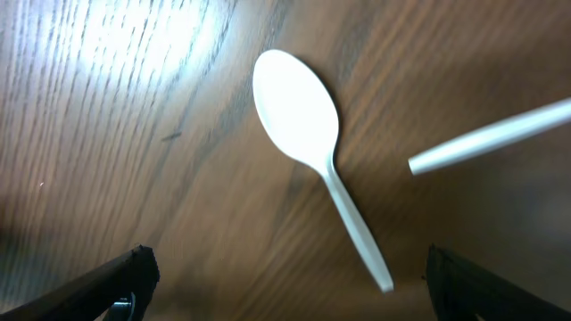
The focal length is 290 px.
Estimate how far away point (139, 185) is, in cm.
18.4
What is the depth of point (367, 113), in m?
0.157
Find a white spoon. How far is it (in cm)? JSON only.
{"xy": [294, 102], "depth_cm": 15.7}
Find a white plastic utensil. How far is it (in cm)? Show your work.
Location: (530, 123)
Edge pixels: (487, 125), (496, 148)
Span in pixels = sqrt((496 - 487)^2 + (148 - 125)^2) = 25 px
Physical span: about 1.4 cm
Distance from the camera = focal length * physical span / span in pixels = 290 * 1.4 / 25 = 16.2 cm
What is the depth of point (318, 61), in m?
0.150
